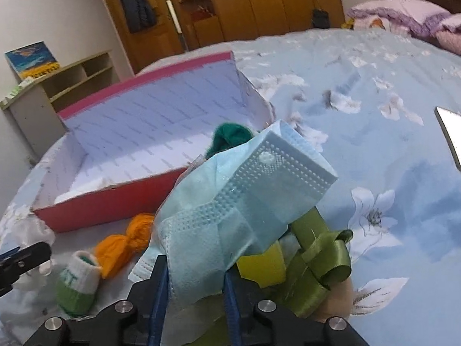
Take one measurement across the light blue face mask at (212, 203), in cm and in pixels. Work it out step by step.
True size ~ 5.1 cm
Opposite edges: (186, 175), (258, 252)
Apparent size = sqrt((258 - 186)**2 + (252 - 175)**2) = 105 px
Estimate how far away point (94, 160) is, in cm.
34.4
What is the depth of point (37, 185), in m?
0.36
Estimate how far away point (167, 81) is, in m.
0.29
